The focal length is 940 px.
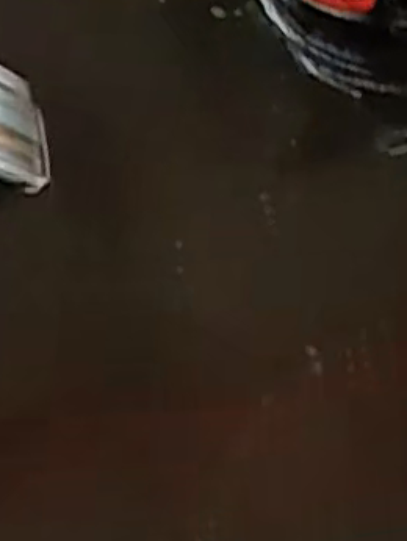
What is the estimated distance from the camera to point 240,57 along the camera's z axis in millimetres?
433

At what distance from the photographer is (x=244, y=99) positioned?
0.426 m

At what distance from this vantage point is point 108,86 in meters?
0.446

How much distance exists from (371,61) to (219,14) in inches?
3.25

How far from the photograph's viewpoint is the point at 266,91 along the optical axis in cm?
42.5

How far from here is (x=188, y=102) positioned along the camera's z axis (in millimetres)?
433

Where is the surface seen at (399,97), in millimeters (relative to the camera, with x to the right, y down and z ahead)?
(86, -76, 404)

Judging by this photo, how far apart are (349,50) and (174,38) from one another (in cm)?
8.9

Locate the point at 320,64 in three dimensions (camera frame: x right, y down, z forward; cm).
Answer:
(5.3, -9.3, 41.6)

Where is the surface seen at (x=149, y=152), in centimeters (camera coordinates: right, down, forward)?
(-2.5, -5.4, 43.1)

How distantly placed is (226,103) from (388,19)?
0.090 metres

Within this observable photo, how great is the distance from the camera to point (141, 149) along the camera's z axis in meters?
0.432

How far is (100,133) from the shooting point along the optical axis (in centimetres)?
44.1

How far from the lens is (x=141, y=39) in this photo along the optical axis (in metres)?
0.442

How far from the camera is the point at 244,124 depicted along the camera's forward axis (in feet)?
1.384
